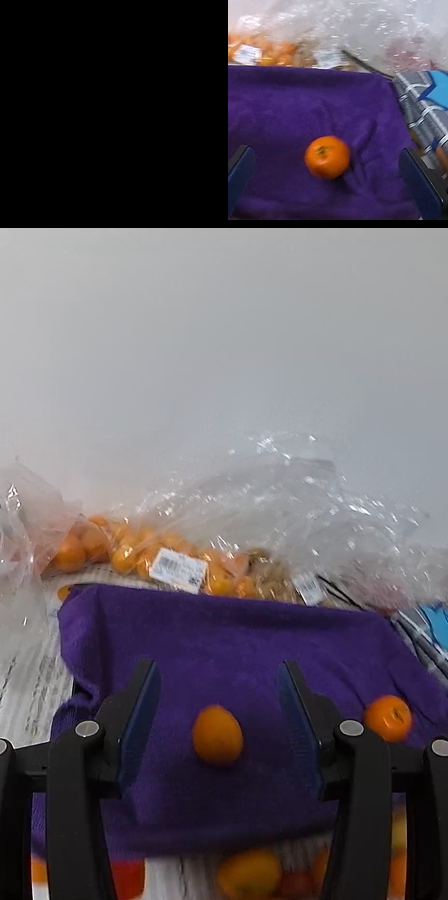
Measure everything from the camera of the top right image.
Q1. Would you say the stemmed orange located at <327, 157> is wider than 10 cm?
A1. No

